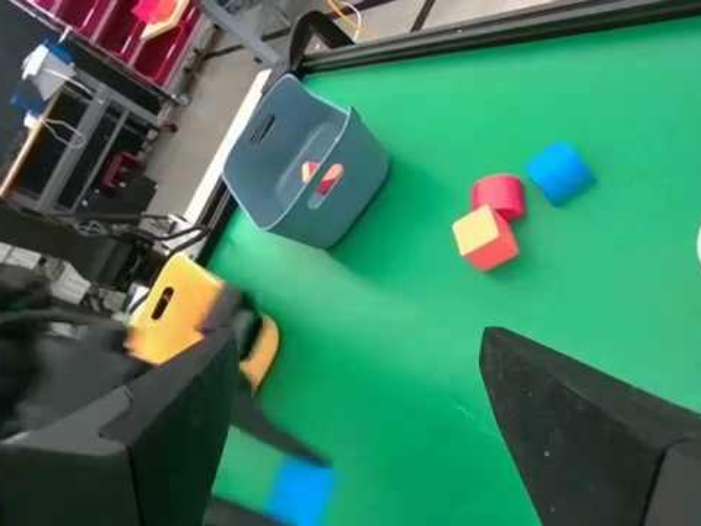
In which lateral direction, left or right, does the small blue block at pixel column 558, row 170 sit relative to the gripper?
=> right
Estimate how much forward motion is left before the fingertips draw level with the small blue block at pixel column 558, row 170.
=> 0.217 meters
